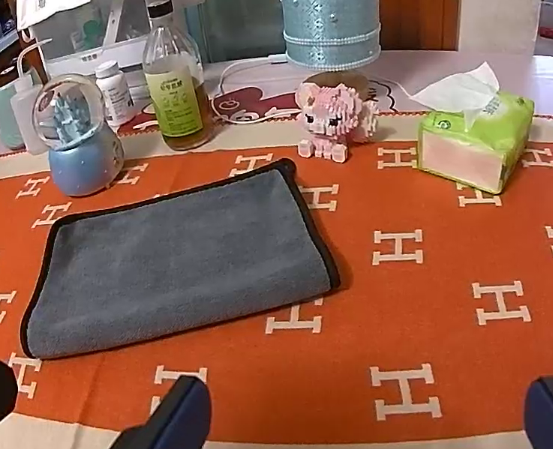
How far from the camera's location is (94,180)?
55.5cm

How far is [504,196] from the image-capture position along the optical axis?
1.463 feet

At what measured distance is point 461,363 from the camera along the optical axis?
314mm

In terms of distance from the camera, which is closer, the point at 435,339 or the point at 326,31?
the point at 435,339

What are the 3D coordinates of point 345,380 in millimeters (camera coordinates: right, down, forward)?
(49, 116, 324)

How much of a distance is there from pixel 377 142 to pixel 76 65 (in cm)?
54.1

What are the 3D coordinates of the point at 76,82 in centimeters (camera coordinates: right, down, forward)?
(-25.4, -17.5, 51.5)

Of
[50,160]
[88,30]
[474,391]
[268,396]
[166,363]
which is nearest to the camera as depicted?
[474,391]

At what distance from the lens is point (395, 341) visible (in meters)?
0.342

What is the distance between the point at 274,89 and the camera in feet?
2.358

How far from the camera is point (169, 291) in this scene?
0.401 m

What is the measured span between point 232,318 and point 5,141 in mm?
623

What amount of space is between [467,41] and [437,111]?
0.412 meters

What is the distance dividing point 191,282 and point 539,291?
0.309 meters

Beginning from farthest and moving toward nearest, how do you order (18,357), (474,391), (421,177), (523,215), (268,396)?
(421,177)
(523,215)
(18,357)
(268,396)
(474,391)

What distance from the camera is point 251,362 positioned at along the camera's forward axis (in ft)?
1.151

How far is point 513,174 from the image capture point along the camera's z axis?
47.1cm

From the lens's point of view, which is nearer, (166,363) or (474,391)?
(474,391)

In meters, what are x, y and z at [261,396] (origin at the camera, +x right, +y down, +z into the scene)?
(-0.014, 0.127, 0.326)

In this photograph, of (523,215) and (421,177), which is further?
(421,177)

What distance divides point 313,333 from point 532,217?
256 mm

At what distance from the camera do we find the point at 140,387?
0.349 metres

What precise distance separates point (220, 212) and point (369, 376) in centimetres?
23.8
